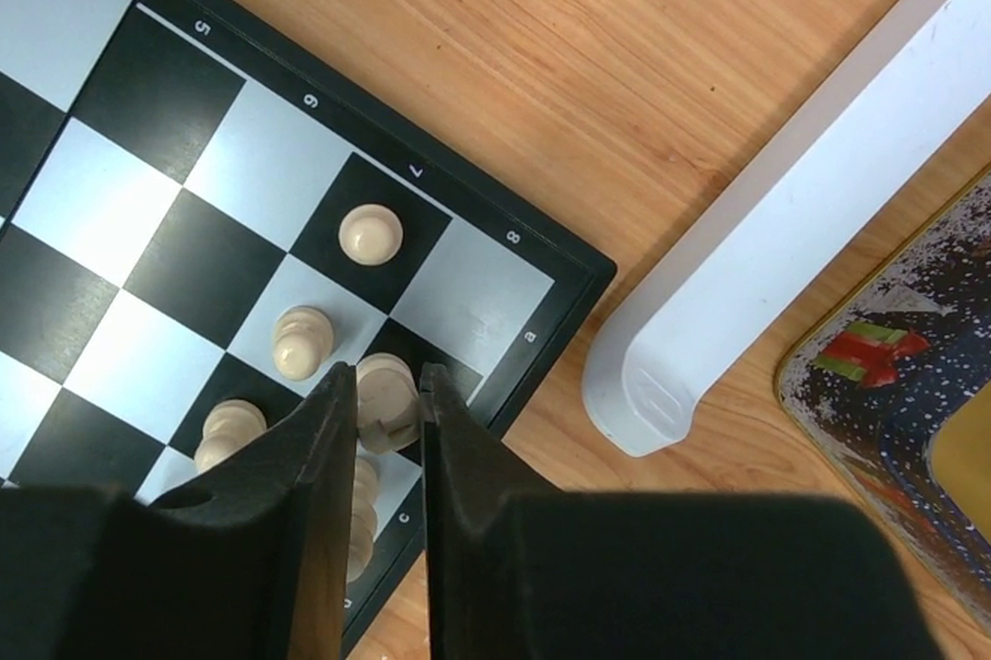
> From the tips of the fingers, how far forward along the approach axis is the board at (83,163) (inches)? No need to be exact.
Along the tool axis, the board at (83,163) sits beyond the tool tip by 2 in.
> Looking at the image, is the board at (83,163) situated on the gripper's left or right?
With the gripper as reference, the board at (83,163) sits to the left.
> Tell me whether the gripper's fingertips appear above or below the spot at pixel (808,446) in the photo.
In the photo, the gripper's fingertips are above the spot at pixel (808,446).
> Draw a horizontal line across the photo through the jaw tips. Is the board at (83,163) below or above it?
The board at (83,163) appears above the jaw tips in the photo.
